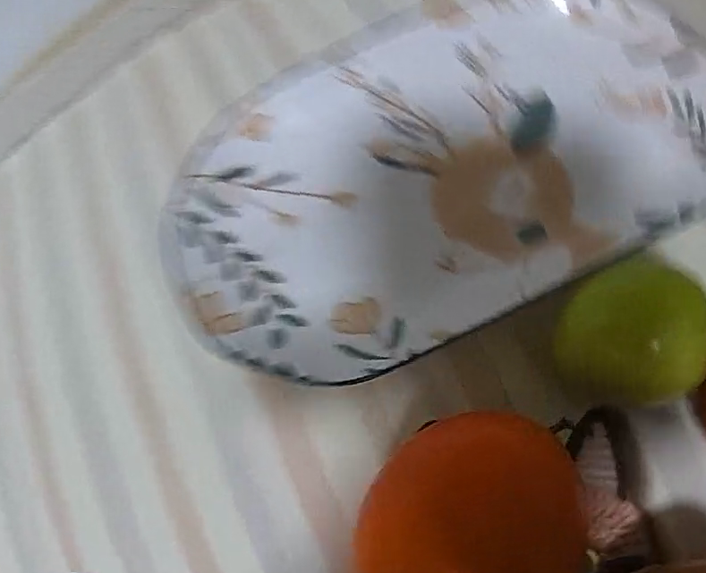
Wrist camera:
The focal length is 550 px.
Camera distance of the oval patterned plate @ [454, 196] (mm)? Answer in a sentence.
It's about 271 mm away.
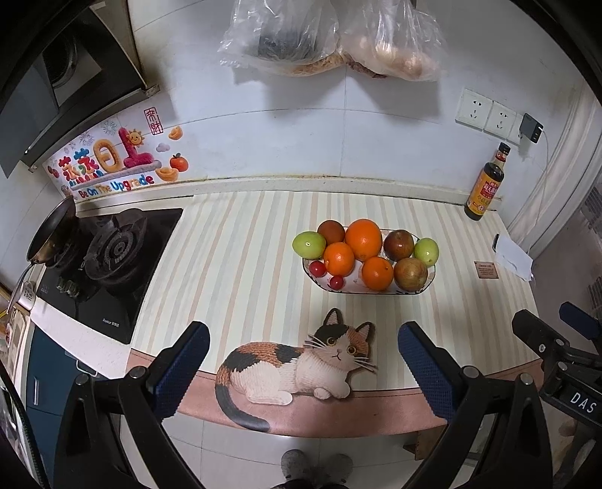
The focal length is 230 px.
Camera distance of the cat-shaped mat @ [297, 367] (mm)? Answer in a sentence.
It's about 363 mm away.
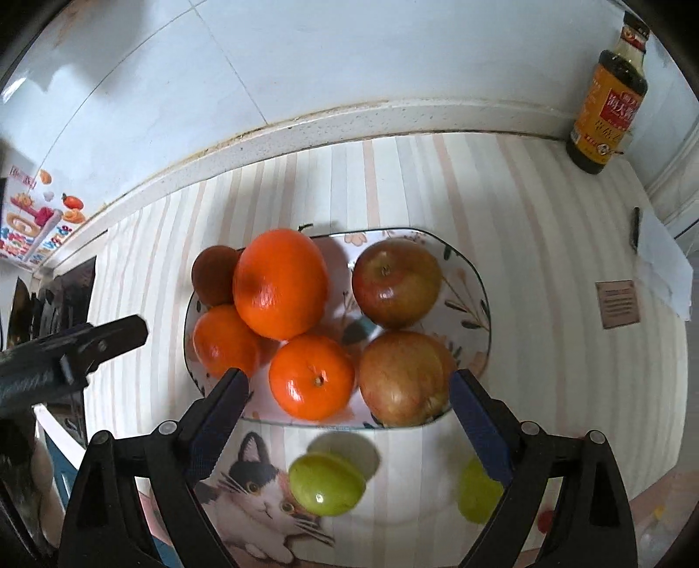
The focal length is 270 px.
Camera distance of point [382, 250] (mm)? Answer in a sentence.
It's about 179 mm away.
